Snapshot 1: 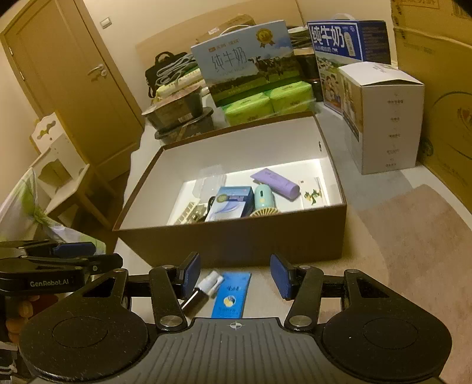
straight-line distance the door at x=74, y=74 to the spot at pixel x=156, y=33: 2.5 feet
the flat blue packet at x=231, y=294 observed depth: 1.0 feet
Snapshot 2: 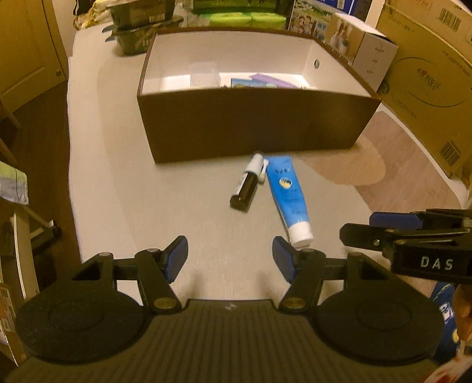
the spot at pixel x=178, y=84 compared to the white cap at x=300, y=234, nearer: the white cap at x=300, y=234
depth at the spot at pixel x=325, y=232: 0.9 feet
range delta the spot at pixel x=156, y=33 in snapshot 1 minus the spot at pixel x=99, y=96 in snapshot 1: -0.7 feet
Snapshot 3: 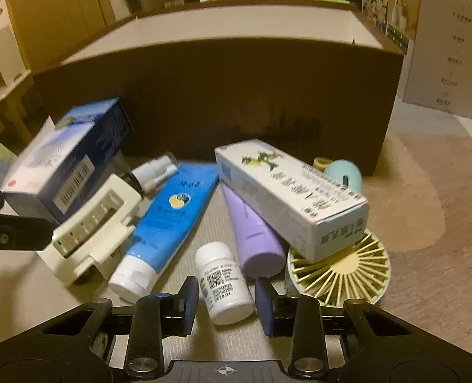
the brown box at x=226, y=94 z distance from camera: 0.7 feet
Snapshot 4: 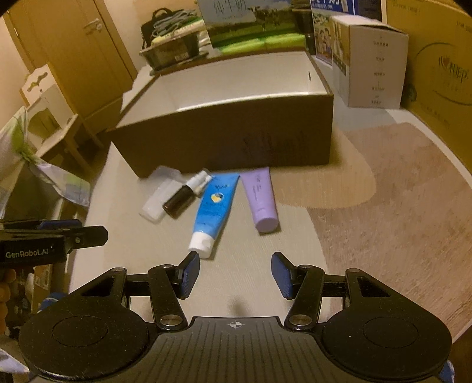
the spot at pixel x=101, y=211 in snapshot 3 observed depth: 0.6 feet
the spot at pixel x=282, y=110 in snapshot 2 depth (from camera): 0.8 feet
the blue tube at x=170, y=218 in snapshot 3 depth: 0.7 feet
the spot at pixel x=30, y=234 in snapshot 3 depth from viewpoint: 0.4 feet
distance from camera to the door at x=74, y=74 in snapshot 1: 4.0 feet
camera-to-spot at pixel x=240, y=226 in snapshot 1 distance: 0.8 feet
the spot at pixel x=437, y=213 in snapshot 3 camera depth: 0.7 feet
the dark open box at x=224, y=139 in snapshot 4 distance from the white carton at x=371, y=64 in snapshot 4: 1.1 feet
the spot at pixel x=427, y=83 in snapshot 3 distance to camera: 1.0 feet
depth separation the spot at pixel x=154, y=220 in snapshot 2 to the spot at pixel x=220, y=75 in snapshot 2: 0.6 feet
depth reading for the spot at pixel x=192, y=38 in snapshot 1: 4.2 feet
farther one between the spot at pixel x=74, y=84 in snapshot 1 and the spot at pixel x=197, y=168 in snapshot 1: the spot at pixel x=74, y=84 in snapshot 1
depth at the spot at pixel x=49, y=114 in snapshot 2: 3.4 feet
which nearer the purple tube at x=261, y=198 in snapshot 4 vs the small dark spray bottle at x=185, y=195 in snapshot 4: the purple tube
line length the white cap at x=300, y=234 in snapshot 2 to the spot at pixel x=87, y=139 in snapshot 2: 1.2 feet
